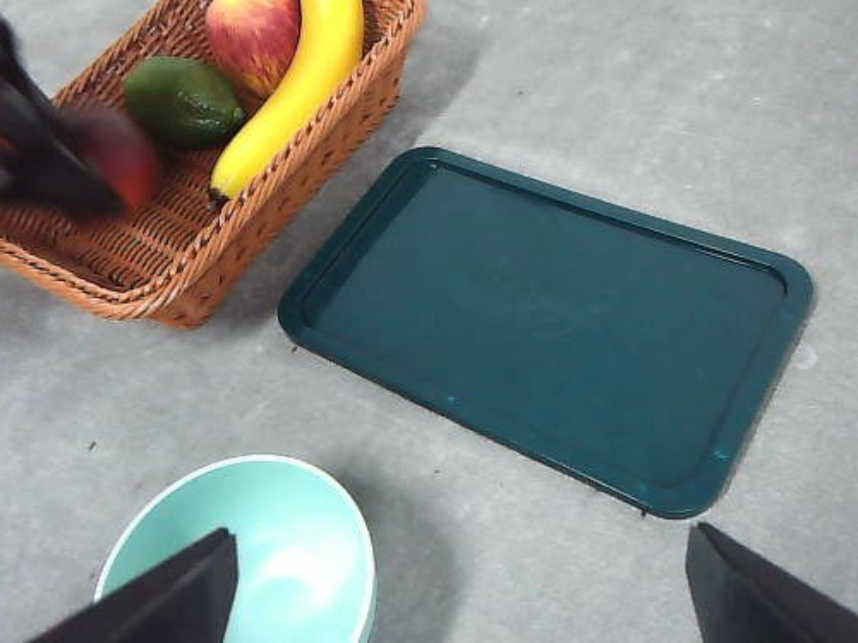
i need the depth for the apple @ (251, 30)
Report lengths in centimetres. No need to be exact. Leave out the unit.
50
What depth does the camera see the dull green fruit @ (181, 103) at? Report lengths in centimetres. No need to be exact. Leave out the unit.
49
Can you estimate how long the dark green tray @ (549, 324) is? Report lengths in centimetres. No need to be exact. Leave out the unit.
27
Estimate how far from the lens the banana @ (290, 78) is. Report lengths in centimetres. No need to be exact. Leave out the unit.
48
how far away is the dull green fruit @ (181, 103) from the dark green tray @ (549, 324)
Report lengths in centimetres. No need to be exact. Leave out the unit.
28
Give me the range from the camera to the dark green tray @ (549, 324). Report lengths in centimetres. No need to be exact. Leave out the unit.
42
